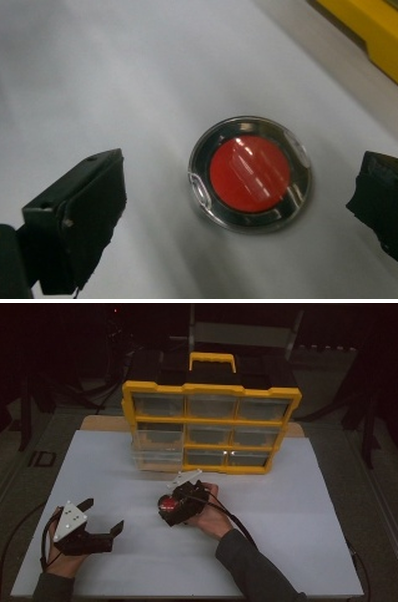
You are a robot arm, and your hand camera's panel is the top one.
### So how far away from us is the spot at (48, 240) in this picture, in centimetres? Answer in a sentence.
From the viewpoint of this photo, the spot at (48, 240) is 6.3 cm away.

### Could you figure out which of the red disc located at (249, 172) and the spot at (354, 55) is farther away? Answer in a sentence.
Of the red disc located at (249, 172) and the spot at (354, 55), the more distant from the viewpoint is the spot at (354, 55).

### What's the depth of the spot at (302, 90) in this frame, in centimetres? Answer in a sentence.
The z-distance from the camera to the spot at (302, 90) is 16.1 cm.

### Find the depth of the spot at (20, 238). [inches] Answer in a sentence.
The estimated depth of the spot at (20, 238) from the camera is 2.5 in.

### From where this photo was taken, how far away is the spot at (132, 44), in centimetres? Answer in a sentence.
The distance between the lens and the spot at (132, 44) is 18.8 cm.

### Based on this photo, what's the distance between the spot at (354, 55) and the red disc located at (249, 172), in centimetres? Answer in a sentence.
The estimated distance from the red disc located at (249, 172) to the spot at (354, 55) is 10.9 cm.

